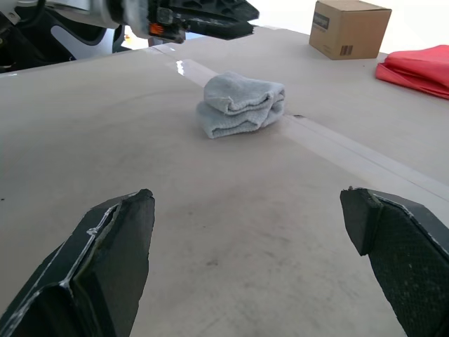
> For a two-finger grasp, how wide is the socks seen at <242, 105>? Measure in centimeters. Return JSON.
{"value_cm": 11.5}
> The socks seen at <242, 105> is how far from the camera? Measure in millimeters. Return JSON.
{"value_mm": 315}
